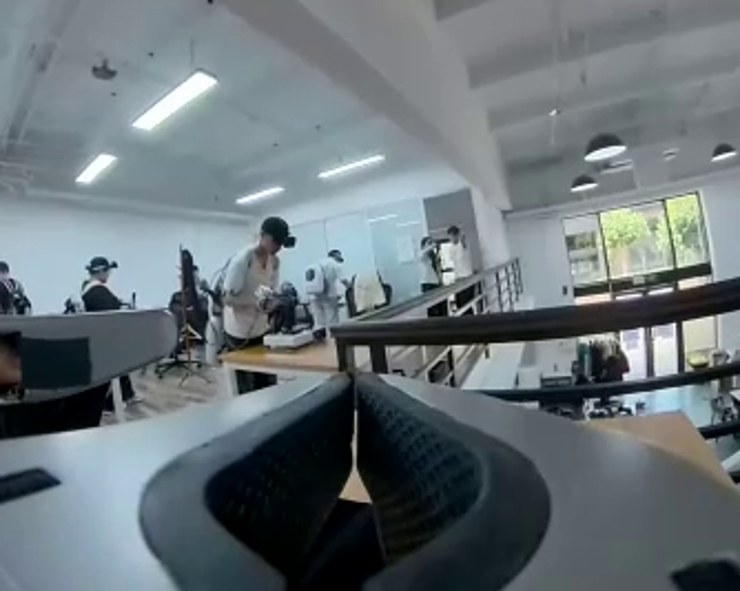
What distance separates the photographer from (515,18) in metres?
2.75

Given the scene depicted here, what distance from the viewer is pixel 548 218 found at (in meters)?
6.14

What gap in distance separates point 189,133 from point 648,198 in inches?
336.14

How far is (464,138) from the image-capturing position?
3203 millimetres

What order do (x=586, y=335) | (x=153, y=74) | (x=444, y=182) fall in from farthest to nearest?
(x=444, y=182), (x=153, y=74), (x=586, y=335)

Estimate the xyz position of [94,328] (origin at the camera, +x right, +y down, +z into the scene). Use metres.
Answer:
(-0.111, 0.019, 0.116)

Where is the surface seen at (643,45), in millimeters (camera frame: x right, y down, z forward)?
(3723, -3020, 2875)

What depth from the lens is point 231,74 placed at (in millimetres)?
3215

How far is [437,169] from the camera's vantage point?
5403 millimetres

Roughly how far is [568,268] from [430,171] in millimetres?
3363

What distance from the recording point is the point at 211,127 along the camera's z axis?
175.15 inches

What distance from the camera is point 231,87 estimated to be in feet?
11.46

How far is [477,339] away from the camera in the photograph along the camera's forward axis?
3.271 ft

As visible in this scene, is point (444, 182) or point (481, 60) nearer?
point (481, 60)

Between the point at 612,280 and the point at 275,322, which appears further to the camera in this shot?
the point at 612,280

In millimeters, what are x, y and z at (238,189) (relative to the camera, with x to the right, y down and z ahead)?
(-2775, -2137, 6427)

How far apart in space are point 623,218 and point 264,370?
22.792ft

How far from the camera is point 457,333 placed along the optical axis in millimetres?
1014

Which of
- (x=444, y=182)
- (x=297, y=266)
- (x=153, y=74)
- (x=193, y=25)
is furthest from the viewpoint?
(x=297, y=266)

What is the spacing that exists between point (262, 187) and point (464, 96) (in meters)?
4.38

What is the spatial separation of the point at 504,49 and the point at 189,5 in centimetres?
372.2

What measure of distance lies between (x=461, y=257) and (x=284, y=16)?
4.57 metres

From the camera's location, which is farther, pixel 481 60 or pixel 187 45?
pixel 481 60
